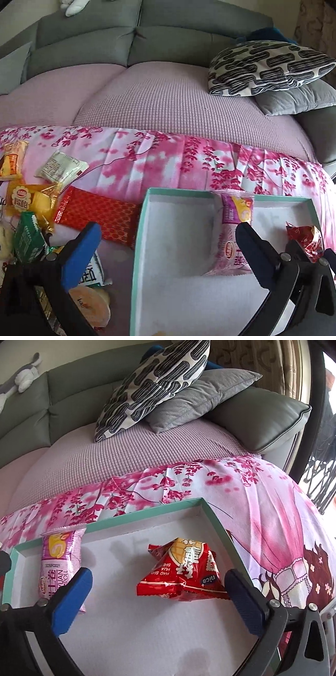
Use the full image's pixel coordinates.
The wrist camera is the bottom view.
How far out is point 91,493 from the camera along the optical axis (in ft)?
0.856

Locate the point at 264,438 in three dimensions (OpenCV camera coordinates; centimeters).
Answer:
(25.3, -18.4, 33.1)

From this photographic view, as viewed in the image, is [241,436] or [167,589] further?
[241,436]

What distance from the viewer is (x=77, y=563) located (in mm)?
141

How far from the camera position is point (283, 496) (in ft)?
0.747

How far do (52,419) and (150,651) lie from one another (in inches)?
39.52

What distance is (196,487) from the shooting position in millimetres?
251

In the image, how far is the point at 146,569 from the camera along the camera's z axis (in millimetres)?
161

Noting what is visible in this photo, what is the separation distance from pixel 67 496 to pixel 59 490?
5.5cm

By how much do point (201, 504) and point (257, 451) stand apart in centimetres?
28.7

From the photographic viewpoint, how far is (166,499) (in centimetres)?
23.7

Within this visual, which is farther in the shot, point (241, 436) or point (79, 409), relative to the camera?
point (79, 409)

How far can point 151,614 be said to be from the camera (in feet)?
0.416

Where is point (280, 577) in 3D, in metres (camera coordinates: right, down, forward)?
(0.133, 0.077, 0.139)

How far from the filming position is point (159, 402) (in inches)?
13.73

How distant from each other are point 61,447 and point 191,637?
2.052ft

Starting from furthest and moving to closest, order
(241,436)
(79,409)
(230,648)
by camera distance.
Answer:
(79,409)
(241,436)
(230,648)
